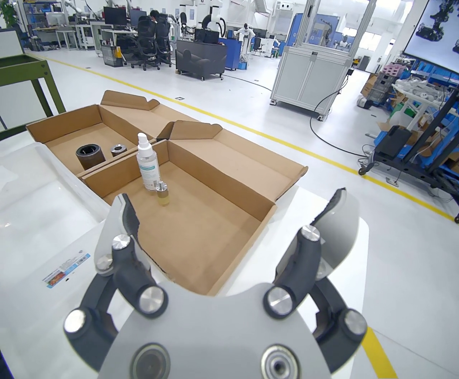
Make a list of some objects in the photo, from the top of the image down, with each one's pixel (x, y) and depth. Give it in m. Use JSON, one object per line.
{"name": "black computer monitor", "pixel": [135, 14], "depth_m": 3.393}
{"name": "black computer monitor", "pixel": [112, 16], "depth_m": 3.246}
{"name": "black office chair", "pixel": [163, 26], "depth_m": 3.384}
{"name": "black office chair", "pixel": [256, 46], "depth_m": 6.323}
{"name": "black office chair", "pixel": [145, 49], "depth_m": 3.458}
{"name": "brown cardboard box", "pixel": [370, 82], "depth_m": 3.906}
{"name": "brown cardboard box", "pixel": [400, 97], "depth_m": 3.423}
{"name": "brown cardboard box", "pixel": [119, 117], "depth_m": 0.515}
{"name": "black metal cylinder", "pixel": [117, 149], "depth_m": 0.439}
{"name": "black metal cylinder", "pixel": [90, 155], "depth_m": 0.372}
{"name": "white spray bottle", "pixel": [147, 158], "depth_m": 0.347}
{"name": "brown cardboard box", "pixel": [224, 187], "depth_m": 0.409}
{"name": "small glass vial", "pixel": [161, 188], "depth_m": 0.357}

